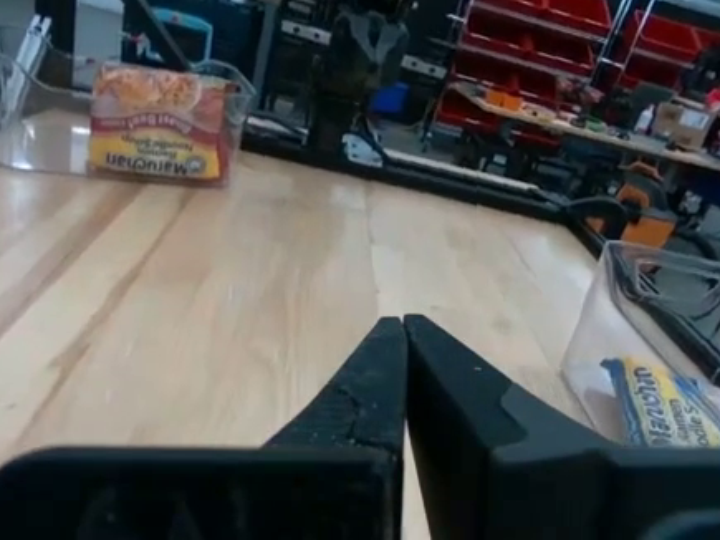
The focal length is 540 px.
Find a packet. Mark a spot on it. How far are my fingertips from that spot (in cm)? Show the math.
Where the fingertips would meet: at (399, 335), depth ≈ 10.9 cm
Packet: at (163, 135), depth ≈ 51.7 cm
Forward = object depth - fingertip depth = 51.7 - 10.9 = 40.8 cm
Right of the fingertips ≈ -18.9 cm
Down from the fingertips ≈ -12.4 cm
Total distance = sqrt(forward^2 + right^2 + down^2) = sqrt(40.8^2 + (-18.9)^2 + (-12.4)^2) = 46.6 cm
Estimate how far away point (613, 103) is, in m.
3.30
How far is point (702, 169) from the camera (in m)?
3.35
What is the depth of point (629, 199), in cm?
275.4
